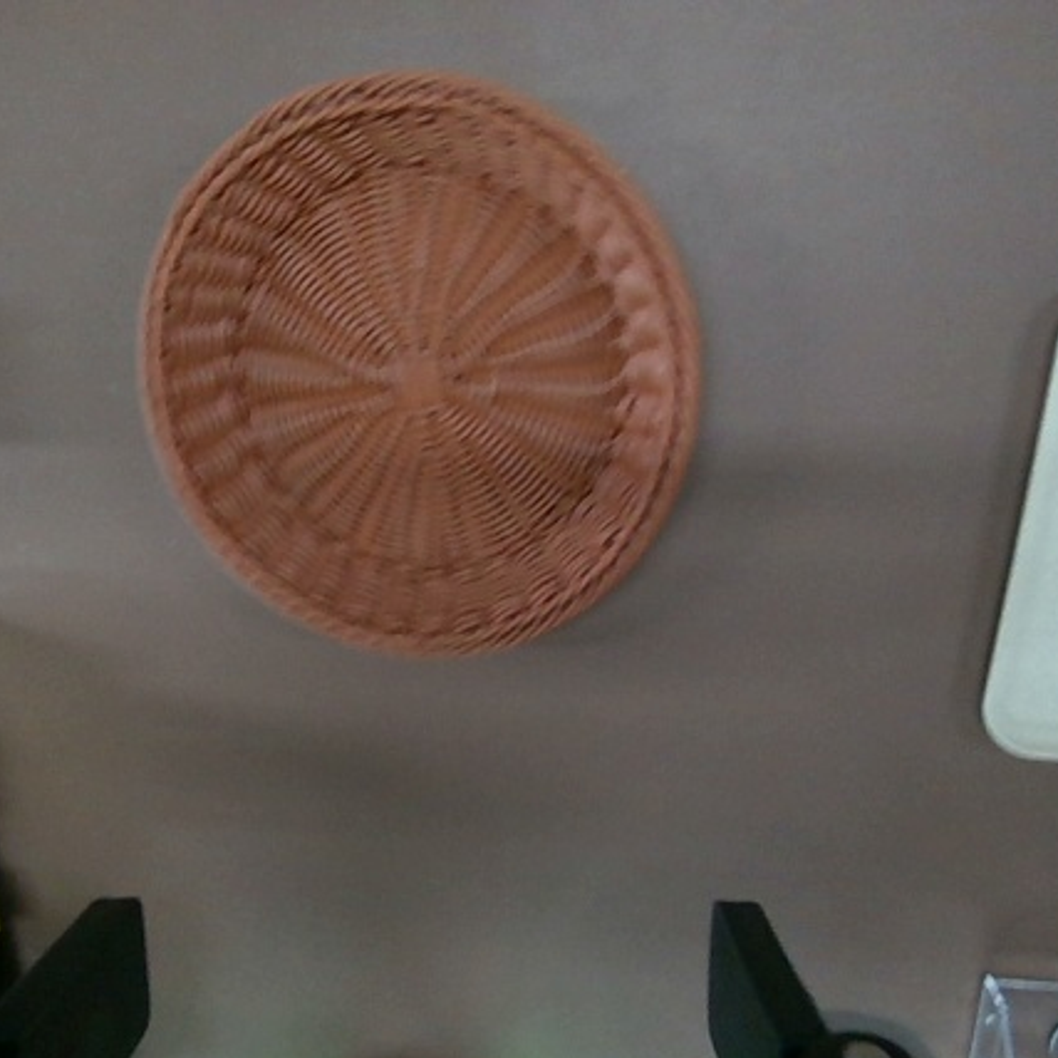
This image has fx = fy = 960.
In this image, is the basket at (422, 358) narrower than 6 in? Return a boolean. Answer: false
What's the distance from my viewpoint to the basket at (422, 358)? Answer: about 21.0 in
